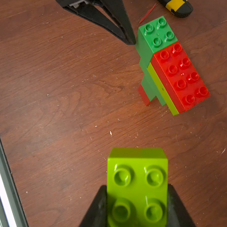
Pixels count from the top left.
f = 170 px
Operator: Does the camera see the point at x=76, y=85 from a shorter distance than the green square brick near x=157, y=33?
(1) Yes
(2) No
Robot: 2
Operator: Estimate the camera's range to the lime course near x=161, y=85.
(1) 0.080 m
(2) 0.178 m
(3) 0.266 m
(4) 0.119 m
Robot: 2
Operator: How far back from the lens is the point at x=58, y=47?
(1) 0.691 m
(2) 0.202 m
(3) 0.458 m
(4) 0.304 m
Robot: 4
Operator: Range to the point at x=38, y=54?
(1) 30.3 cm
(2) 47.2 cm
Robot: 1
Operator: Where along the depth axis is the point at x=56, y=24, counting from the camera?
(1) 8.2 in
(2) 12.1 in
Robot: 2
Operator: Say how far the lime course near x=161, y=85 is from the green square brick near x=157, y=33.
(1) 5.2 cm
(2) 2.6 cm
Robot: 1
